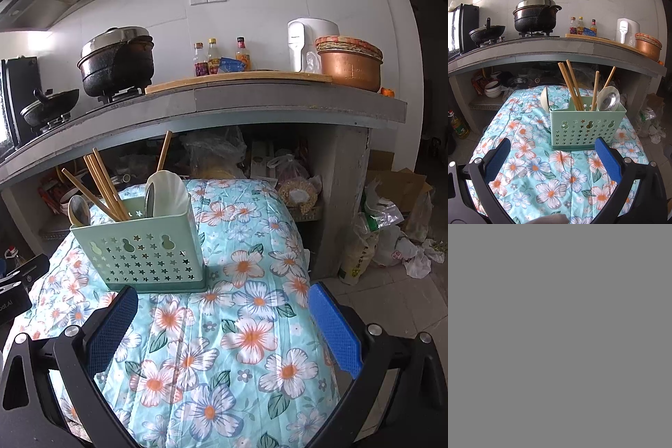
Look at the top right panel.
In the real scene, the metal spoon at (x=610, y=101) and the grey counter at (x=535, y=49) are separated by 0.372 m, point to point.
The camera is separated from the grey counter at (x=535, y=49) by 0.402 m.
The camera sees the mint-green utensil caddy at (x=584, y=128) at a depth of 0.247 m.
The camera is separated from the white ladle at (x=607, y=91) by 0.245 m.
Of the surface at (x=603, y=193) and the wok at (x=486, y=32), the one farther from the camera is the wok at (x=486, y=32).
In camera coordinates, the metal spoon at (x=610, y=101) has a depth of 0.255 m.
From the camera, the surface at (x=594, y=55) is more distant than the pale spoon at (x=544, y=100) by 0.188 m.
